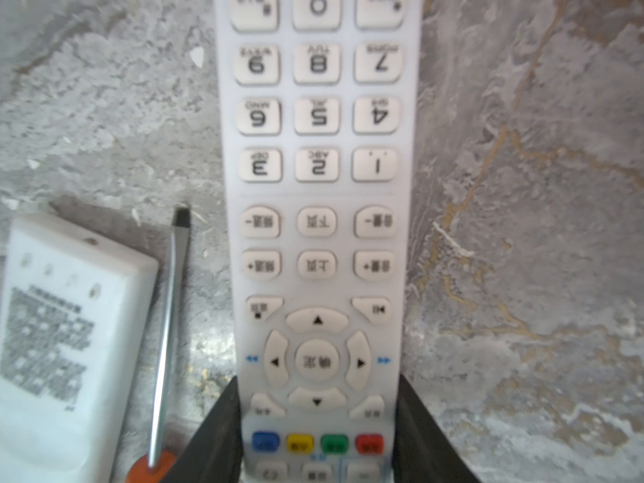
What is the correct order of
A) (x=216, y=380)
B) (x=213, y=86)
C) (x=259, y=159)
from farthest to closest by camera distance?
(x=216, y=380), (x=213, y=86), (x=259, y=159)

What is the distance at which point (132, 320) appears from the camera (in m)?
0.095

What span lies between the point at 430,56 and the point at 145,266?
0.115 meters

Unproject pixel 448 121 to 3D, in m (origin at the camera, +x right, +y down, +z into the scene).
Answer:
(0.040, -0.036, 0.087)

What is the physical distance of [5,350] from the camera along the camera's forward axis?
0.095 metres

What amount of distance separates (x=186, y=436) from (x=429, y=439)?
0.343ft

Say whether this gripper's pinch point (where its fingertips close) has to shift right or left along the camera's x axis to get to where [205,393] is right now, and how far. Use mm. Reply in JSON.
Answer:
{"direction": "left", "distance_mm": 45}

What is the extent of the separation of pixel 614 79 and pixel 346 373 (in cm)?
11.2

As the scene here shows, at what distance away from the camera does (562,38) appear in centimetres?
8.0

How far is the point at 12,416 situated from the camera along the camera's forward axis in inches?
3.90

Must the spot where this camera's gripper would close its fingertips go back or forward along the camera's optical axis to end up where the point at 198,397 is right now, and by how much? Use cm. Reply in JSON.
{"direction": "forward", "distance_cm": 1.8}

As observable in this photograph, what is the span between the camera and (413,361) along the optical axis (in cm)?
10.2

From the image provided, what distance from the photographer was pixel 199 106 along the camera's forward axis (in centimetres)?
9.1

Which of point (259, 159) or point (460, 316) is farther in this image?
point (460, 316)

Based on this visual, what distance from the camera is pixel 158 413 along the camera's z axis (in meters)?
0.111

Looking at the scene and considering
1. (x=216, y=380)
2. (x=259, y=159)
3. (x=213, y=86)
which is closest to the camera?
(x=259, y=159)

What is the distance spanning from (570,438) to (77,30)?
0.223 m

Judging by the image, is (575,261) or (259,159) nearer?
(259,159)

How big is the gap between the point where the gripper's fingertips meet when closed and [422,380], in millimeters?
43

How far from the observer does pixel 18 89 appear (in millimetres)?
95

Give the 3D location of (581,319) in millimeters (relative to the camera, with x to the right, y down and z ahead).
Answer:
(88, 25, 95)

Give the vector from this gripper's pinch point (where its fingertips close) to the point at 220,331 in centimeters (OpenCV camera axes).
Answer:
(-3.6, -1.6, 1.1)

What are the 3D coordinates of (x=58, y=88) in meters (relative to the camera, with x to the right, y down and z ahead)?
(-0.096, -0.052, 0.094)

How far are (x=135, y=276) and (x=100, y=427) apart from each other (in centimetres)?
6.1

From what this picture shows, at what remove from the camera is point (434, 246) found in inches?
3.70

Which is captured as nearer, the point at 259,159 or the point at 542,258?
the point at 259,159
